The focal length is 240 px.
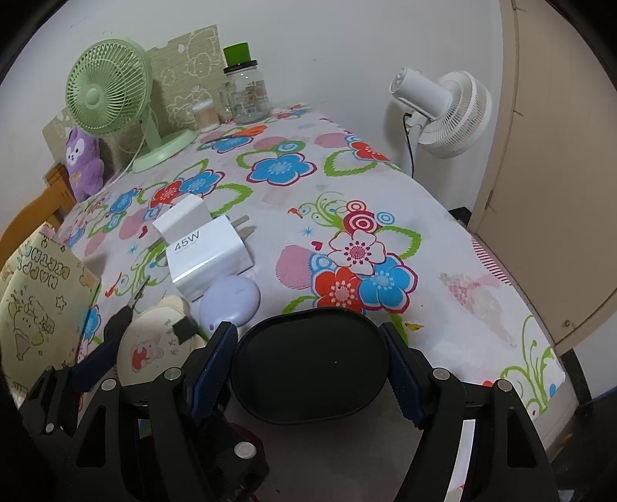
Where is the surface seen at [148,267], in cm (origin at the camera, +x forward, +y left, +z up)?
(19.0, 15.1, -0.3)

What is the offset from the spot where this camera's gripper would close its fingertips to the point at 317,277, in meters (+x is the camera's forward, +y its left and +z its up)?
(0.029, -0.006, 0.028)

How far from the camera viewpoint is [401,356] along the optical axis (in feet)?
0.281

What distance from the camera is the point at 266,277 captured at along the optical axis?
164 mm

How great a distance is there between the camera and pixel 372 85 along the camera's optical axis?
0.541 metres

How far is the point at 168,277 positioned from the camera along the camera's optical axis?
0.179 m

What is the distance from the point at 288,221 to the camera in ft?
0.654

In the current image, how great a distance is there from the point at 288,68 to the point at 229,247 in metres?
0.589

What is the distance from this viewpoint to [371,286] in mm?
147

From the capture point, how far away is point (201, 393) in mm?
68

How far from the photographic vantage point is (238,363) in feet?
0.333

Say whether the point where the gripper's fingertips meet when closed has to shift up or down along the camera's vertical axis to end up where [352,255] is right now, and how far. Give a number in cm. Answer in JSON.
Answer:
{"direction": "up", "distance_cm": 4.3}

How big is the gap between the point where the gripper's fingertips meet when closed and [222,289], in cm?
6.3

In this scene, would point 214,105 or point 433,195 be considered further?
point 433,195

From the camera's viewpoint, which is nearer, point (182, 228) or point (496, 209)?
point (182, 228)

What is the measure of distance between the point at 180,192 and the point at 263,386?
27.7cm

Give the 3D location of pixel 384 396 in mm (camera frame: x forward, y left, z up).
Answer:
(104, -40, -68)

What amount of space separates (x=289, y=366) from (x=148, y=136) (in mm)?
566

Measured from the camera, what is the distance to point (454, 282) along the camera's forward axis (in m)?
0.138

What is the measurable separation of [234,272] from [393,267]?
0.111m

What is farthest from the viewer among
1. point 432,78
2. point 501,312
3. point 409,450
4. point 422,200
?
point 432,78

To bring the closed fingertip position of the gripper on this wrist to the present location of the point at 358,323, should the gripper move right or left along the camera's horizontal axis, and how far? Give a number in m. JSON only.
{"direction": "right", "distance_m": 0.024}

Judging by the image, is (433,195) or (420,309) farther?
(433,195)

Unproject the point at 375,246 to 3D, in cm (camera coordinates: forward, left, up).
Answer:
(16.8, -5.0, 1.3)

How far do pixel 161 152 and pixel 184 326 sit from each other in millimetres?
436

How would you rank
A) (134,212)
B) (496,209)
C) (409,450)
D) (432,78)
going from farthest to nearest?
(496,209), (432,78), (134,212), (409,450)

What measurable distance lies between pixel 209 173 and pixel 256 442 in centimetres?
31.3
